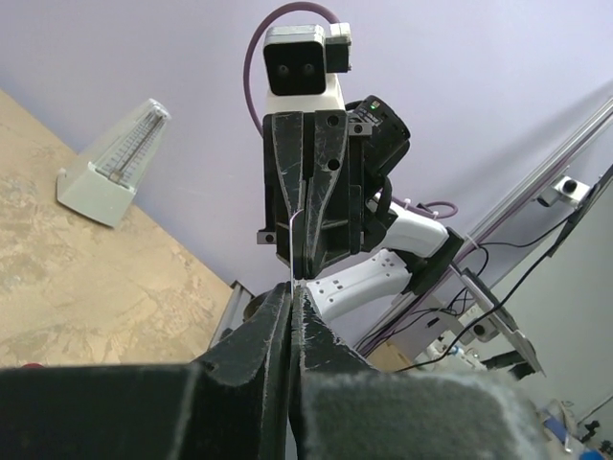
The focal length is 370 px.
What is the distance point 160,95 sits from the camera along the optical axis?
71.5 cm

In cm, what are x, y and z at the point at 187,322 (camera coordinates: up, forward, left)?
(-13.6, 56.9, 19.2)

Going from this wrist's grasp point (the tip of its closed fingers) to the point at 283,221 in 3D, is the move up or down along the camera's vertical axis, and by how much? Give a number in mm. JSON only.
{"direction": "up", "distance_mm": 32}

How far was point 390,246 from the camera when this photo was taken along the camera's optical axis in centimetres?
50.8

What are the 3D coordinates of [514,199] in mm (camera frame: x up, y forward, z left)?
(69, 762, -415)

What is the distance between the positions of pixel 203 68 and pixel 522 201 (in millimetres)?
689

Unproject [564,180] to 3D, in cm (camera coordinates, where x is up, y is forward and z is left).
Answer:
(10.7, 75.1, -51.2)

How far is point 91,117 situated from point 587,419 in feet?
10.77

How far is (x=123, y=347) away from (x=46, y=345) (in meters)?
0.09

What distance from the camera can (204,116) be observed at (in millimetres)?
729

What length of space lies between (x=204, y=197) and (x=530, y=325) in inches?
94.33

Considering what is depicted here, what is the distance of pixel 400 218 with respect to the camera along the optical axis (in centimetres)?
47.7

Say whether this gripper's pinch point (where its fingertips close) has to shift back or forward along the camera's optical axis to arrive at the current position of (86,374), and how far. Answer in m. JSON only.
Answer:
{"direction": "back", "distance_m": 0.116}

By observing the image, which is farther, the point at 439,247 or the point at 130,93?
the point at 130,93

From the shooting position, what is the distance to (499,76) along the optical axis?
2.367 feet

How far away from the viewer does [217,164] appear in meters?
0.75

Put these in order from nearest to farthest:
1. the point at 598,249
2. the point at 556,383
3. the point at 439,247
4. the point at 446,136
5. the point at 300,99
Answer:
the point at 300,99 → the point at 439,247 → the point at 446,136 → the point at 598,249 → the point at 556,383

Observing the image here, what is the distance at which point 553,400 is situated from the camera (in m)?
2.55

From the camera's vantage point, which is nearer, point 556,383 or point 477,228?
point 477,228

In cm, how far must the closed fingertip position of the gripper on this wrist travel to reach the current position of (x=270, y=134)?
14.8

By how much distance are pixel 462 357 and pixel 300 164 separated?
4.498ft

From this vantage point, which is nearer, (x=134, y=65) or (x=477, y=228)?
(x=134, y=65)

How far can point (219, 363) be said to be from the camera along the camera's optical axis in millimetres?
75

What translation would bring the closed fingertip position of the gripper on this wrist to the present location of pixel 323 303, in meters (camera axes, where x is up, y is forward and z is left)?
(-0.074, 0.377, -0.023)

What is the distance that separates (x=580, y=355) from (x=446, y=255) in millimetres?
2575

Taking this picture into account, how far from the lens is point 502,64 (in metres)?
0.72

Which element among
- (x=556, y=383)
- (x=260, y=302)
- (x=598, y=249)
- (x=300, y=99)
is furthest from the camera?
(x=556, y=383)
